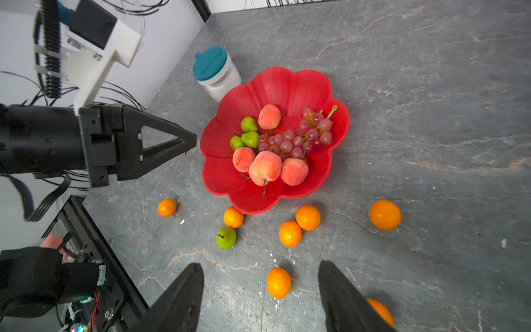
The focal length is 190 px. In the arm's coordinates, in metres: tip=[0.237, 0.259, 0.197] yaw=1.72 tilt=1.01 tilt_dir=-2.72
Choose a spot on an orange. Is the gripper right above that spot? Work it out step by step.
Orange: at (384, 213)
Spot straight below the gripper: (311, 269)
Offset right in the image ~ 0.094 m
Offset up in the image ~ 0.054 m
Image right, in the arm's axes = (cos(yaw), sin(yaw)) = (cos(1.72), sin(1.72)) = (-0.149, 0.989)
Image up, in the arm's axes = (-sin(yaw), cos(yaw)) = (-0.989, -0.149)
Move = offset right * image right + offset up * image up = 0.094 * (-0.149, 0.989) + 0.054 * (-0.989, -0.149) = (-0.067, 0.085) m
New position = tip + move = (0.237, 0.259) + (-0.067, 0.085) = (0.170, 0.344) m
Distance to move = sqrt((-0.067)**2 + 0.085**2) = 0.108 m
Lined up (within 0.02 m)? 0.108 >= 0.02, so no
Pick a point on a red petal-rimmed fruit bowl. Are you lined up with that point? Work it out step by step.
Red petal-rimmed fruit bowl: at (294, 91)
Spot straight below the gripper: (311, 269)
Offset right in the image ~ 0.008 m, after correcting for the viewing angle (in raw pixels, the point is left of the landing spot)
Offset up in the image ~ 0.270 m
Image right, in the arm's axes = (cos(yaw), sin(yaw)) = (cos(1.72), sin(1.72)) = (-0.149, 0.989)
Image up, in the arm's axes = (-sin(yaw), cos(yaw)) = (-0.989, -0.149)
Move = offset right * image right + offset up * image up = 0.008 * (-0.149, 0.989) + 0.270 * (-0.989, -0.149) = (-0.268, -0.032) m
New position = tip + move = (0.237, 0.259) + (-0.268, -0.032) = (-0.031, 0.227) m
Distance to move = sqrt((-0.268)**2 + (-0.032)**2) = 0.270 m
Lined up (within 0.02 m)? 0.270 >= 0.02, so no
